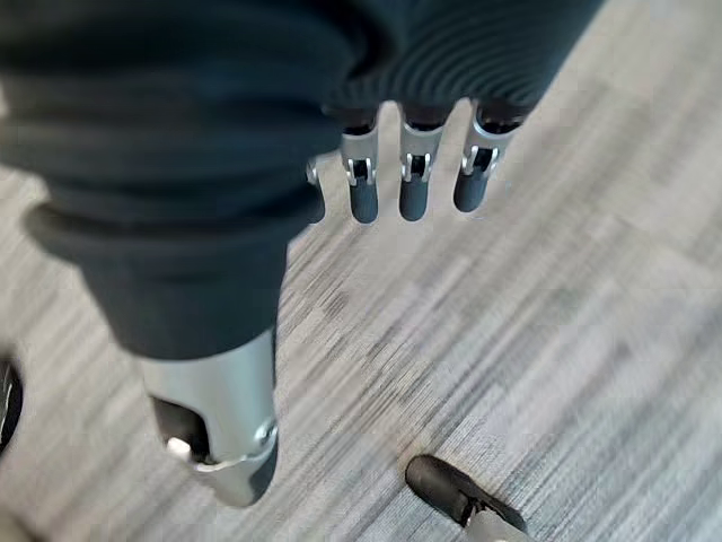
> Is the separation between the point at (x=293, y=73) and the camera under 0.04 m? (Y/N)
N.
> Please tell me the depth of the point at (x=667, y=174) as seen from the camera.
Around 59.3 cm.
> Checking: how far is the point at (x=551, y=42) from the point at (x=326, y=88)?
Around 4.6 cm, point to point.
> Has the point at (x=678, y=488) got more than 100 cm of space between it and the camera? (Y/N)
N.
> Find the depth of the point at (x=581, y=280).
Depth: 58.5 cm.
